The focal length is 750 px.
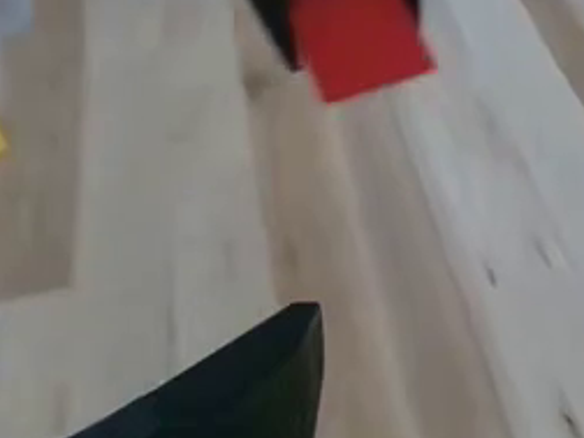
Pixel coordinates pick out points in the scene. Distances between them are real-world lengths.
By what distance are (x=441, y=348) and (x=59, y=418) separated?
0.503 ft

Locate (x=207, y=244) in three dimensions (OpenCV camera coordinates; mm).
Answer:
(-37, 12, 361)

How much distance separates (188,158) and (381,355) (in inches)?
6.07

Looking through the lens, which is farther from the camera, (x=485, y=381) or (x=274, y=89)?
(x=274, y=89)

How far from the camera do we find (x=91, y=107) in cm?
43.7

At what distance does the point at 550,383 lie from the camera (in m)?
0.288

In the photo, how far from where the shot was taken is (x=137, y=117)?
0.426 meters

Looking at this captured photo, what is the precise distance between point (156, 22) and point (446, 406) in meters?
0.309

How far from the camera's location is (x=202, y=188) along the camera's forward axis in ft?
1.262

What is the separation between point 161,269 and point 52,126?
0.125 metres

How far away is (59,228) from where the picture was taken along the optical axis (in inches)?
15.05

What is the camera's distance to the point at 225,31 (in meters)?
0.467

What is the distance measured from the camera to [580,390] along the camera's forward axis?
0.930 feet

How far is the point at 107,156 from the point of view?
1.342ft

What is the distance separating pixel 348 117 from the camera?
0.404 meters

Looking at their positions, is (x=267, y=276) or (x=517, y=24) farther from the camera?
(x=517, y=24)

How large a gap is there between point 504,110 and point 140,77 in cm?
20.7

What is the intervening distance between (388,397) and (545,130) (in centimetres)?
17.0

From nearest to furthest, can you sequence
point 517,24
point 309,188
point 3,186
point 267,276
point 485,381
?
1. point 485,381
2. point 267,276
3. point 309,188
4. point 3,186
5. point 517,24

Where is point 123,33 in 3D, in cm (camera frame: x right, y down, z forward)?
(-9.9, -11.3, 47.9)

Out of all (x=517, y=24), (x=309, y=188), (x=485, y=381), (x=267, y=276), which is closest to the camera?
(x=485, y=381)

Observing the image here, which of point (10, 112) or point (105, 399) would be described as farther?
point (10, 112)

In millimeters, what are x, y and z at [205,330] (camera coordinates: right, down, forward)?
(-35, 47, 331)
